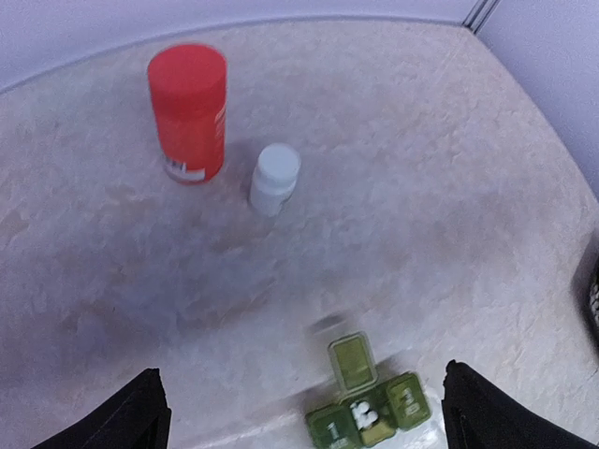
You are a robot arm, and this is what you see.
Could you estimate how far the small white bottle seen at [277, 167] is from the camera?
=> 22.3 centimeters
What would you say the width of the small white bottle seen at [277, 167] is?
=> 3.1 centimeters
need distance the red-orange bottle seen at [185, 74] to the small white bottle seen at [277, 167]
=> 8.7 centimeters
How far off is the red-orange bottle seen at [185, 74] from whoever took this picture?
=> 17.8 centimeters
